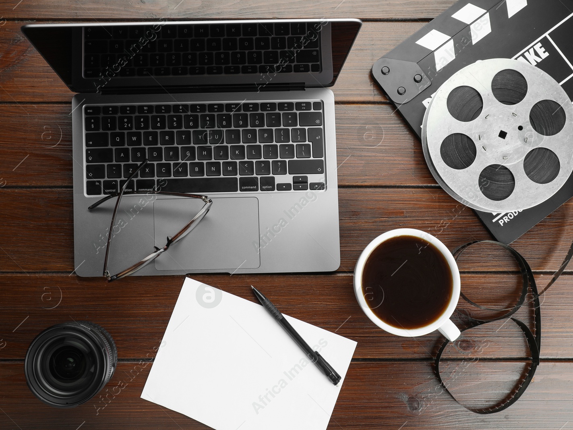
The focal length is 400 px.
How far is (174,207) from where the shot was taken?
0.67 metres

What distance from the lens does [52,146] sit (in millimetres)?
714

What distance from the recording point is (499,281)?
2.36 ft

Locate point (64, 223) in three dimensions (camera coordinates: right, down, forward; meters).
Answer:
(-0.39, 0.01, 0.71)

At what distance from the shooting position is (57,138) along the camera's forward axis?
0.71 m

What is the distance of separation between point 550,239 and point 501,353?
22cm

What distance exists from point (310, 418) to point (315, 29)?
61 centimetres

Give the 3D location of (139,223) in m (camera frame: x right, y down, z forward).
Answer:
(-0.24, 0.01, 0.67)

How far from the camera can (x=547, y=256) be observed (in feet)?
2.36

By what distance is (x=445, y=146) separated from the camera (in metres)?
0.68

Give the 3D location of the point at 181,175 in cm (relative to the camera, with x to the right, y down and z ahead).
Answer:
(-17, -7, 67)

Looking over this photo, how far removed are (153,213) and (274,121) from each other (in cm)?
25

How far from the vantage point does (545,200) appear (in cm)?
69

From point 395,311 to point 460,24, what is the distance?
52 centimetres

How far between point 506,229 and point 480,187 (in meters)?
0.10

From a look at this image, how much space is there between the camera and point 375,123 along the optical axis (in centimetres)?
72

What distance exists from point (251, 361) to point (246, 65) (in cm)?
49

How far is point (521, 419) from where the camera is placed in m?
0.71
